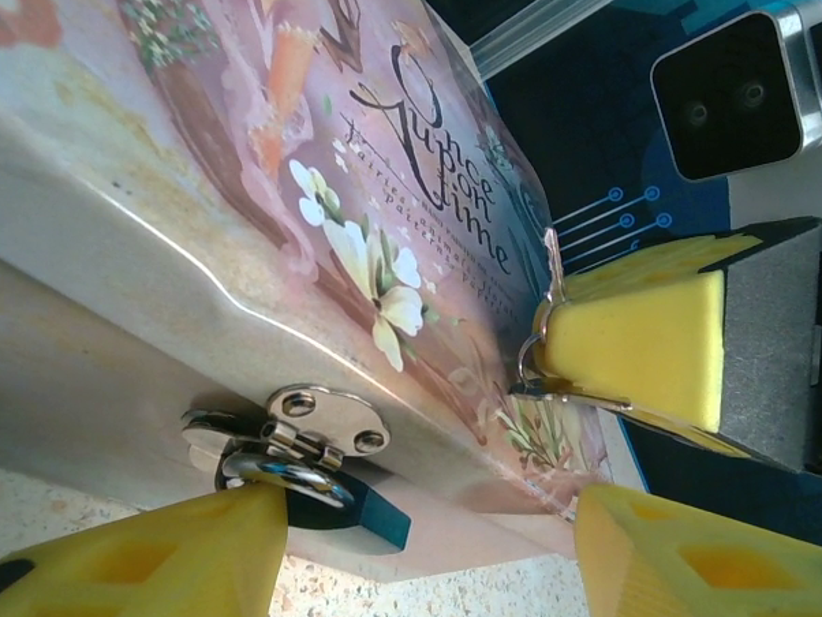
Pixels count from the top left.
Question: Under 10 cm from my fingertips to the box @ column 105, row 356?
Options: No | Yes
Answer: Yes

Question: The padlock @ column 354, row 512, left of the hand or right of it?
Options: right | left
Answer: left

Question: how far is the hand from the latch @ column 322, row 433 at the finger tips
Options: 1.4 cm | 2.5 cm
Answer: 2.5 cm

